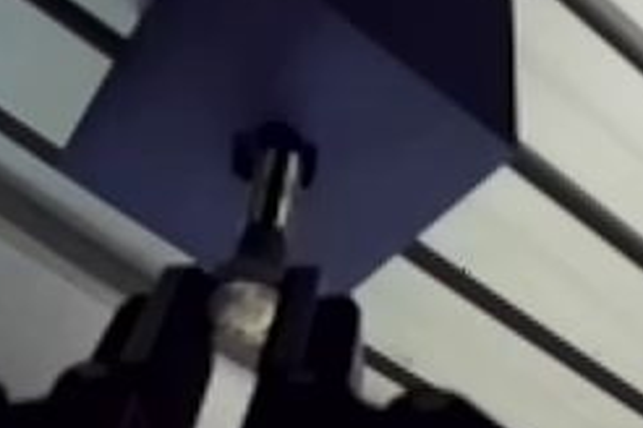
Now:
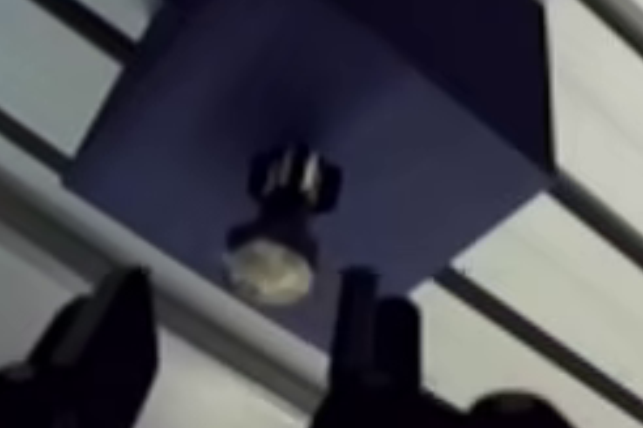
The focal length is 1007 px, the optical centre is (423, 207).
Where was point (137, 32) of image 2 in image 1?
[127, 28]
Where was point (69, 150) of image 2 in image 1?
[60, 141]
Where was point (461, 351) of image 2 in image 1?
[440, 331]
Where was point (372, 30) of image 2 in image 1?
[333, 3]
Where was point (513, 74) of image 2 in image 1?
[472, 48]
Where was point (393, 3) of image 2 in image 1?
out of view
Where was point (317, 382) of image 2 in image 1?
hidden
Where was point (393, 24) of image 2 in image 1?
[354, 0]
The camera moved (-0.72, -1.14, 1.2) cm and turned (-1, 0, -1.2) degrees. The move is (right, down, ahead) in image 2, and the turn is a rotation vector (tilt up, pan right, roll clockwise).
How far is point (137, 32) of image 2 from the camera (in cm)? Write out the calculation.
In image 1: (127, 28)
Lens distortion: too large to triangulate
Depth ≈ 26.3 cm
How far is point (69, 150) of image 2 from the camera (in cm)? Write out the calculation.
In image 1: (60, 141)
Lens distortion: too large to triangulate
Depth ≈ 29.1 cm
